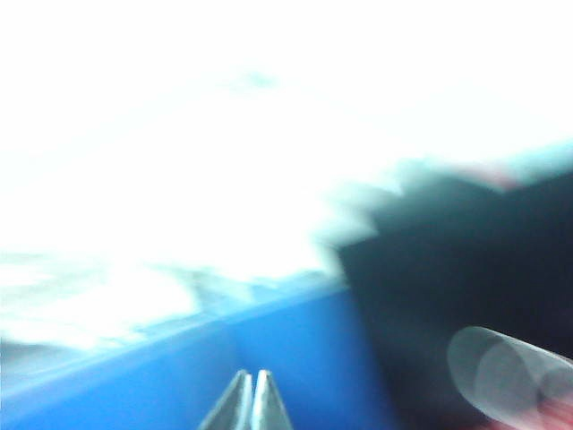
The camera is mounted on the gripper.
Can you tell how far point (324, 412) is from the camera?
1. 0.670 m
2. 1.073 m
1. 0.670 m

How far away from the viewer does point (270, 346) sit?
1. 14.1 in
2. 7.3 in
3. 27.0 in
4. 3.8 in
3. 27.0 in

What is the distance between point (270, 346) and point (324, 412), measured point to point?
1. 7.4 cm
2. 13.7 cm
2. 13.7 cm

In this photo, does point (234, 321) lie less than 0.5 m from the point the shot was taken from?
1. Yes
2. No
2. No

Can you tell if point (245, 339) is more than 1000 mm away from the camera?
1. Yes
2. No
2. No

